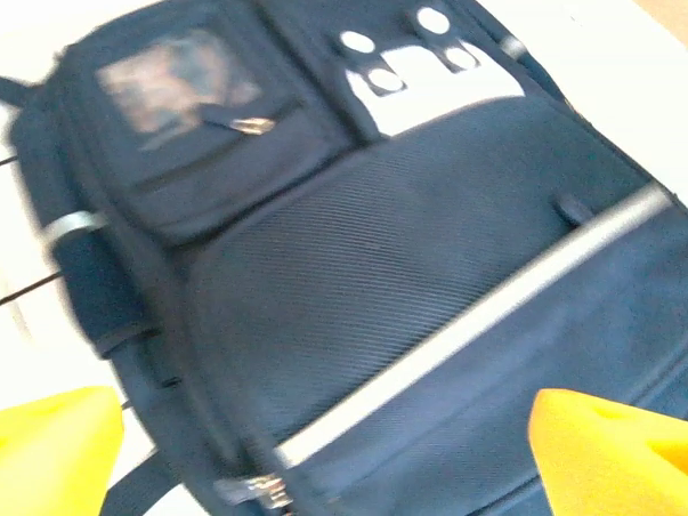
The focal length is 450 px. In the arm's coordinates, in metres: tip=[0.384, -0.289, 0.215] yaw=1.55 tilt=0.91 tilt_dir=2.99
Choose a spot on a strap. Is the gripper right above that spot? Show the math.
Strap: pixel (7, 90)
Where the gripper would land: (287, 430)
Error right in the image: about -0.217 m
Error up in the image: about 0.245 m
Image right, in the arm's axes = (cos(yaw), sin(yaw)) = (cos(1.55), sin(1.55)) = (0.021, 1.000)
Image up, in the arm's axes = (-sin(yaw), cos(yaw)) = (-1.000, 0.021)
Move = error right * image right + error up * image up = -0.217 * (0.021, 1.000) + 0.245 * (-1.000, 0.021) = (-0.250, -0.212) m
Goal = tip + move = (0.384, -0.289) + (-0.250, -0.212) = (0.134, -0.501) m
Length of the move = sqrt((-0.250)^2 + (-0.212)^2) = 0.328 m
Lined up (within 0.02 m)? 0.328 >= 0.02, so no
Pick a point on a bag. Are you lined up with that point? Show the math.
Bag: pixel (341, 230)
Where the gripper would land: (287, 430)
Error right in the image: about 0.022 m
Error up in the image: about 0.088 m
Image right, in the arm's axes = (cos(yaw), sin(yaw)) = (cos(1.55), sin(1.55)) = (0.021, 1.000)
Image up, in the arm's axes = (-sin(yaw), cos(yaw)) = (-1.000, 0.021)
Move = error right * image right + error up * image up = 0.022 * (0.021, 1.000) + 0.088 * (-1.000, 0.021) = (-0.088, 0.024) m
Goal = tip + move = (0.384, -0.289) + (-0.088, 0.024) = (0.296, -0.265) m
Length of the move = sqrt((-0.088)^2 + 0.024^2) = 0.091 m
Lined up (within 0.02 m)? 0.091 >= 0.02, so no
